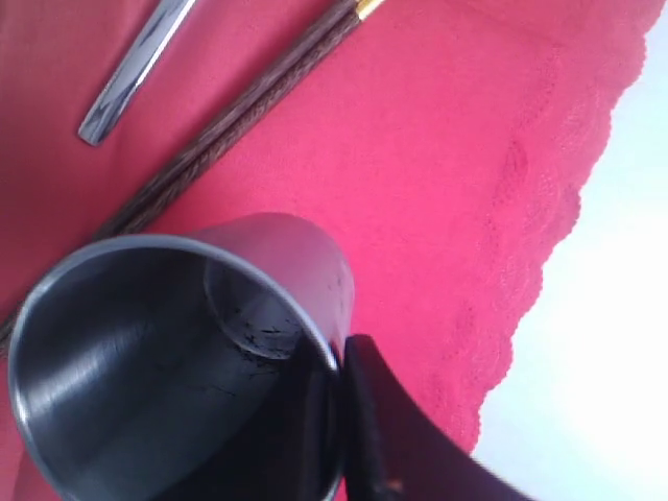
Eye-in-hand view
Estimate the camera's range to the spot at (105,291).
0.127m, roughly.
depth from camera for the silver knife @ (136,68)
0.208m from the camera.
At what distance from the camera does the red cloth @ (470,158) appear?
I'd estimate 0.223m.
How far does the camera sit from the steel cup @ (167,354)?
It's roughly 0.150m from the lens.
